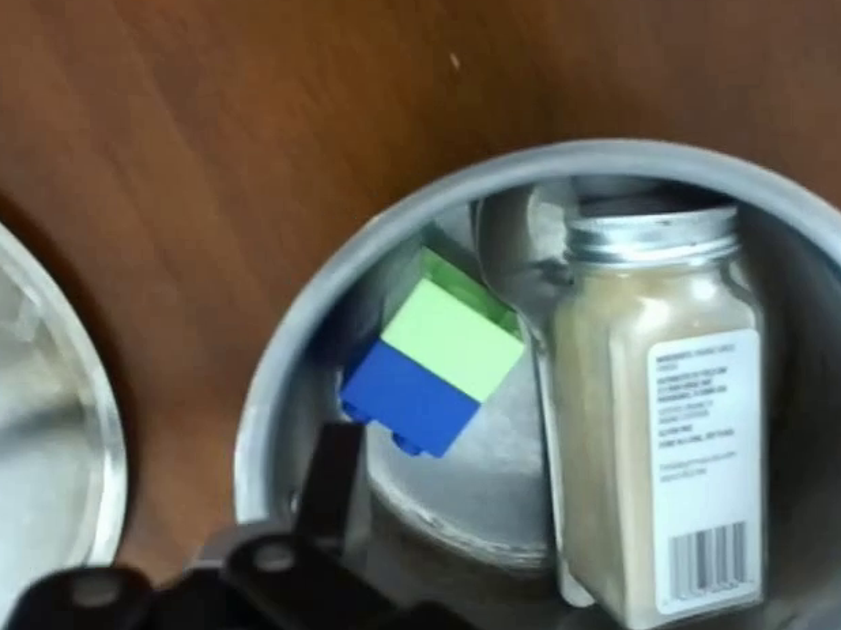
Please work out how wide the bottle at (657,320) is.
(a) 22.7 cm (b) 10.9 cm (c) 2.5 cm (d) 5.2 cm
(d) 5.2 cm
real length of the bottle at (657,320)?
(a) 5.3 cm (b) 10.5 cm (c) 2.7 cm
(b) 10.5 cm
